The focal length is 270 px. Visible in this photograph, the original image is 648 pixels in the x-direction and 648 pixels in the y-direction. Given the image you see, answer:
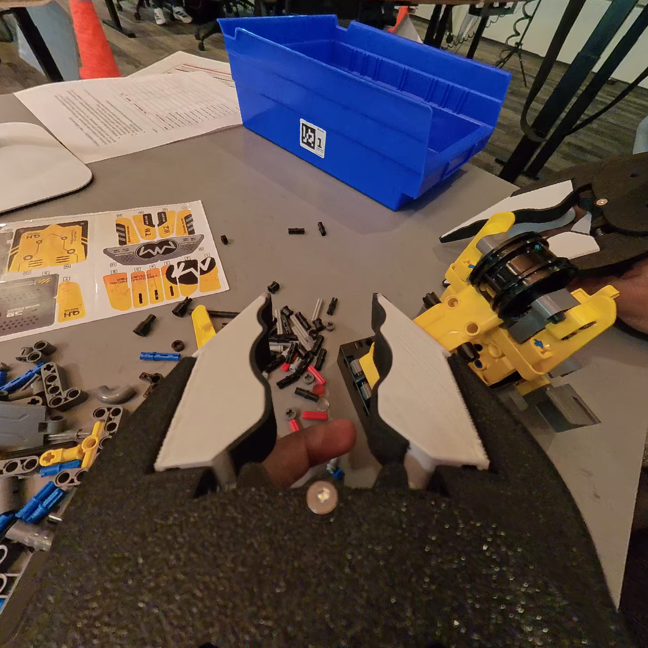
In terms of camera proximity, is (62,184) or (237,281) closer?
(237,281)

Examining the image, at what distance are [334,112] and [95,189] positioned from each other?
25.5 centimetres

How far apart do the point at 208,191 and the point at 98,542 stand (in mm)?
317

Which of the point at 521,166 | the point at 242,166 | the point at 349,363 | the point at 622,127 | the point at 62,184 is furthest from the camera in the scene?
the point at 622,127

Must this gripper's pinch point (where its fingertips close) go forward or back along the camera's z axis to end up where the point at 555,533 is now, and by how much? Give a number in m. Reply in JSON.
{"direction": "back", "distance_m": 0.102}

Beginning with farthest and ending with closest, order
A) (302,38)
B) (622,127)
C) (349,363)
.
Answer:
(622,127), (302,38), (349,363)

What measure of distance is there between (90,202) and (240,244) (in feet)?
0.501

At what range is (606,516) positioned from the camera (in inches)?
6.35

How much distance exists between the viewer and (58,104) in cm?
35.4

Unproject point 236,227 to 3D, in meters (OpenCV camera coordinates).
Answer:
(-0.086, -0.095, 0.267)

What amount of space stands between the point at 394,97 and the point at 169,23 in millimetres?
4913

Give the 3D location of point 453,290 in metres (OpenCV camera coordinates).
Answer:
(0.075, -0.020, 0.156)

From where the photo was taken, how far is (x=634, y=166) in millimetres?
194

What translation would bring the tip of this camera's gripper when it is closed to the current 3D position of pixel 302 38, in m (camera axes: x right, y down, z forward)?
(-0.030, -0.391, 0.234)

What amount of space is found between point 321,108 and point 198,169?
0.505 ft

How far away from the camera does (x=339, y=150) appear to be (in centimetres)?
30.8

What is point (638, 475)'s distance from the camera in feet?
0.582

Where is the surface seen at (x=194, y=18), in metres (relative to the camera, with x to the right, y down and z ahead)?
(-1.529, -3.610, 3.212)

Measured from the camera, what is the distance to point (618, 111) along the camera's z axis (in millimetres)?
3373

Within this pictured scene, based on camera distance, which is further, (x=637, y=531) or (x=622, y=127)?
(x=622, y=127)

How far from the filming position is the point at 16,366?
0.553 ft

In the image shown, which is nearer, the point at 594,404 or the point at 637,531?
the point at 594,404

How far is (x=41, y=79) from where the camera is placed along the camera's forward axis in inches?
79.44

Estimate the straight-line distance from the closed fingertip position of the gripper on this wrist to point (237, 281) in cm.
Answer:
10.8

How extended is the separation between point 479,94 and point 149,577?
0.508 meters

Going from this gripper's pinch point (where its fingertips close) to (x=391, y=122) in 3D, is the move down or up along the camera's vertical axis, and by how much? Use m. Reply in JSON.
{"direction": "up", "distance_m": 0.171}

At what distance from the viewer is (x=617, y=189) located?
0.193 m
